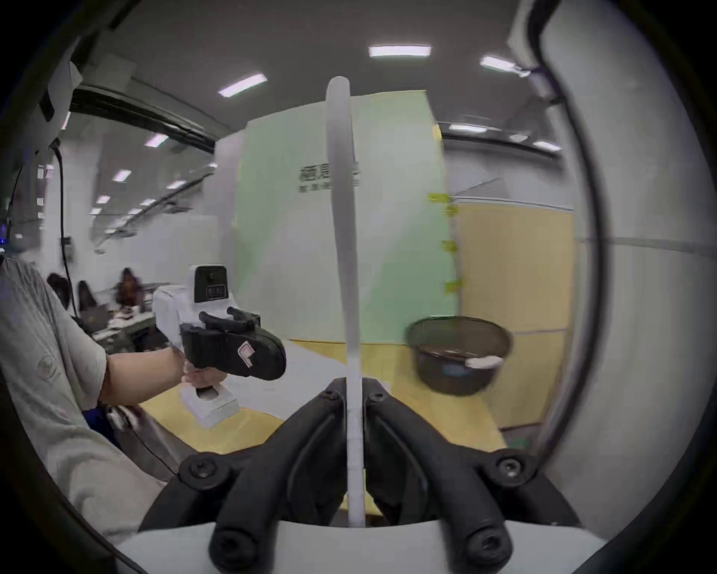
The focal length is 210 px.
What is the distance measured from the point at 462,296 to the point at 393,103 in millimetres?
1101

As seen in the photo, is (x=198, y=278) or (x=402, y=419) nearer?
(x=402, y=419)

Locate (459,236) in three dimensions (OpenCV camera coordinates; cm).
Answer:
(45.8, -23.3, 88.1)

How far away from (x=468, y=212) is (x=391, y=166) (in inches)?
16.78

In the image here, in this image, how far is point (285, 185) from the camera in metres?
0.98

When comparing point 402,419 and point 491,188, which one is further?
point 491,188

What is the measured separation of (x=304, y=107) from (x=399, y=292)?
120.0 centimetres

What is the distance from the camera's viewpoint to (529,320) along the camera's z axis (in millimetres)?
843

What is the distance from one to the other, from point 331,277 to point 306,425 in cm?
91.2

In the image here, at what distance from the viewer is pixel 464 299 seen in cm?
88.9

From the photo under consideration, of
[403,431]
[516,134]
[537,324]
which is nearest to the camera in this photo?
[403,431]

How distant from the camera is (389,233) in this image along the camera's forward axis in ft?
3.03

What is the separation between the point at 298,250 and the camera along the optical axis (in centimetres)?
98.2

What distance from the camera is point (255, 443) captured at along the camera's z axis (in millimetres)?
380

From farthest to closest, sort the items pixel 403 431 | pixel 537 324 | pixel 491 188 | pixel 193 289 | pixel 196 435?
pixel 491 188 > pixel 537 324 > pixel 196 435 > pixel 193 289 > pixel 403 431

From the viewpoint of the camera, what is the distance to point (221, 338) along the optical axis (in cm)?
15.8

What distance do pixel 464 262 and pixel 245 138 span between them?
144.1 cm

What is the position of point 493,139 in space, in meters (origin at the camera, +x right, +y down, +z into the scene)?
(3.341, -3.669, 3.746)

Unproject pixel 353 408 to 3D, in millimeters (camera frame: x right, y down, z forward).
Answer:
(-3, 56, 89)

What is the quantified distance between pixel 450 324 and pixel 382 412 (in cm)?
82.7

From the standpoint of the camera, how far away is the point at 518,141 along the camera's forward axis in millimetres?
3669

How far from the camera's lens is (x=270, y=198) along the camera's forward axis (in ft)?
3.25
